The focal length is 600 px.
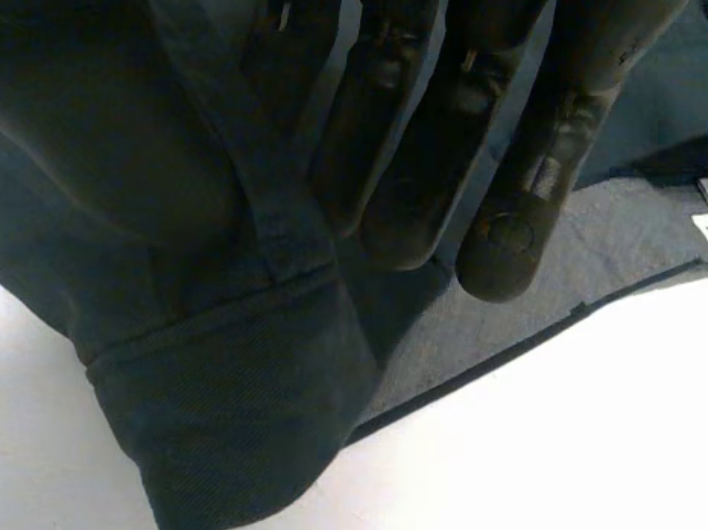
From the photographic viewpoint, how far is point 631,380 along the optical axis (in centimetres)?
21.1

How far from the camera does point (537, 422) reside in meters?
0.184

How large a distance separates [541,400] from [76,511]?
136 mm

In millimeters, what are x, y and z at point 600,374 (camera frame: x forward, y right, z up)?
(205, 83, -37)

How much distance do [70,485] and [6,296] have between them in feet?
0.144

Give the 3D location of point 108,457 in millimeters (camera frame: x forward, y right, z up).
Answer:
(124, -53, -42)

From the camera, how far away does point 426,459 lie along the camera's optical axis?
0.528 ft

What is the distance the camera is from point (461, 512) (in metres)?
0.159

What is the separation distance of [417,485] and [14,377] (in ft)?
0.332

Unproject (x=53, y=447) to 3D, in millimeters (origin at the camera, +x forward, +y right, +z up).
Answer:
(120, -63, -38)

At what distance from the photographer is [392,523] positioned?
0.149 metres

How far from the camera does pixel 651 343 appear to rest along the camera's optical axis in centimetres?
22.3

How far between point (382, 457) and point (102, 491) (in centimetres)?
6.9

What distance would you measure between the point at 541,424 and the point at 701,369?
86 mm

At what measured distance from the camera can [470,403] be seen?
17.6 cm

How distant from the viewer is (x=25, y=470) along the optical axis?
0.380 ft

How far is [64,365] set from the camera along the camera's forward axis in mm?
127
